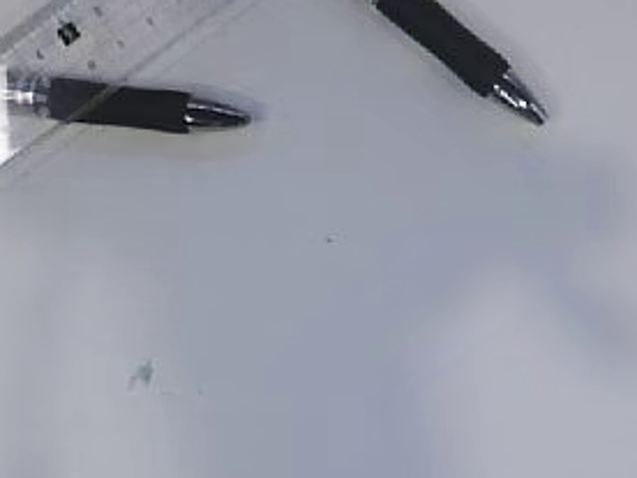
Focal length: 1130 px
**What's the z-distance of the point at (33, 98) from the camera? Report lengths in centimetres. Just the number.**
31.5

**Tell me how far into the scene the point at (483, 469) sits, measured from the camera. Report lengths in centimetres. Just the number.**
29.9

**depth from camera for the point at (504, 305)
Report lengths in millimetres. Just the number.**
300

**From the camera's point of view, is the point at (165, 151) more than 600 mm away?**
No

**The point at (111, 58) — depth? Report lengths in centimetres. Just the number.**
31.4

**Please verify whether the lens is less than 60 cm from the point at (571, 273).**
Yes

